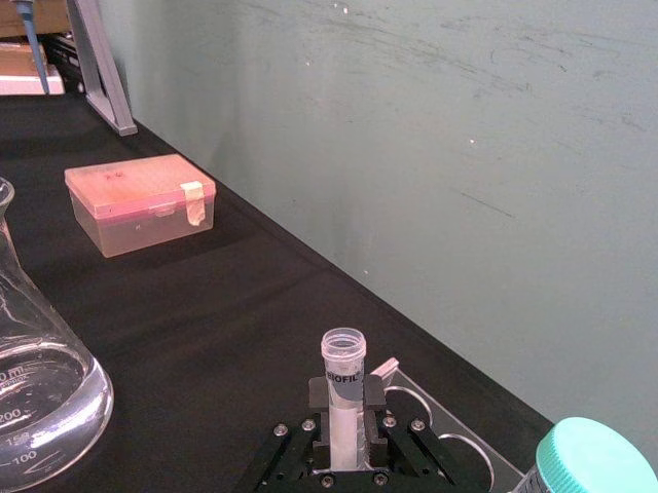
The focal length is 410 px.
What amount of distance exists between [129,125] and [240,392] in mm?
476

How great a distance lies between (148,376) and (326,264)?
0.193 m

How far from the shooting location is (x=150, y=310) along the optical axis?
1.065 feet

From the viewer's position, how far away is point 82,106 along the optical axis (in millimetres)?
653

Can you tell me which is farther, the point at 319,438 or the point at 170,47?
the point at 170,47

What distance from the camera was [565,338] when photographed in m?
0.617

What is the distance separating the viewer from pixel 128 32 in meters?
1.316

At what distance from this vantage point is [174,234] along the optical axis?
39.9 centimetres

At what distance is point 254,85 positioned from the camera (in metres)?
0.947

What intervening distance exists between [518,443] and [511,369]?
479 mm

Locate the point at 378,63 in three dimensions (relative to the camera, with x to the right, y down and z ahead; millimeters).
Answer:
(89, -322, 702)

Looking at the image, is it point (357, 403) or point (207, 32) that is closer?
point (357, 403)

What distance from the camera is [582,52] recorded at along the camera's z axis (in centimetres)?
49.5

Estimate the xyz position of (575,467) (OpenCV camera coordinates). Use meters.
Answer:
(0.082, 0.073, 0.133)

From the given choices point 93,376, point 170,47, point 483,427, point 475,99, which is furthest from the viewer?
point 170,47

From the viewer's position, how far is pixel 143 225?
37.0 cm

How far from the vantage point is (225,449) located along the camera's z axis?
0.808 ft

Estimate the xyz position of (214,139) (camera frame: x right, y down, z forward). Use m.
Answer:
(-0.323, -0.308, 1.147)

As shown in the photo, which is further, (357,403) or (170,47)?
(170,47)

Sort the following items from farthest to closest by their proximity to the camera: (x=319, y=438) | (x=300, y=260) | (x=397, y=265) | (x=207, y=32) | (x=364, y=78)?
(x=207, y=32) > (x=397, y=265) > (x=364, y=78) > (x=300, y=260) > (x=319, y=438)

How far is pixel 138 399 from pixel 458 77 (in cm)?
59.7

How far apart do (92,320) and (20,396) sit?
132 mm

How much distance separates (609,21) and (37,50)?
2.267 feet
